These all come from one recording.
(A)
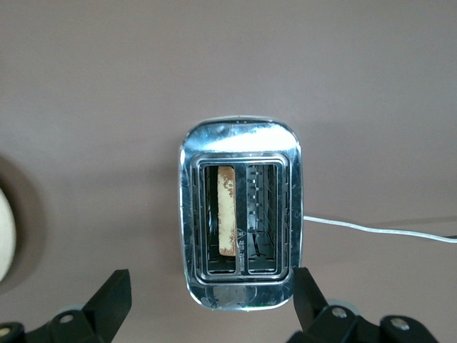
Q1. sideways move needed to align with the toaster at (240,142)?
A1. Estimate: 2.5 centimeters to the right.

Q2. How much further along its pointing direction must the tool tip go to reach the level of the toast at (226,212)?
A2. Around 17.3 centimeters forward.

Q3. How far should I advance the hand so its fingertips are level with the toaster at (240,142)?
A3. Looks like 17.5 centimeters.

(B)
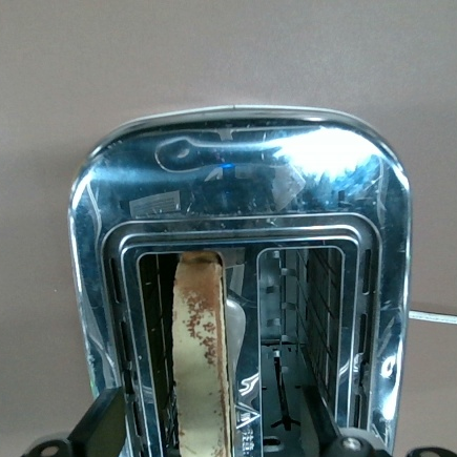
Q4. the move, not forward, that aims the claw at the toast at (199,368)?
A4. Go 0.4 centimeters to the left and 1.7 centimeters up.

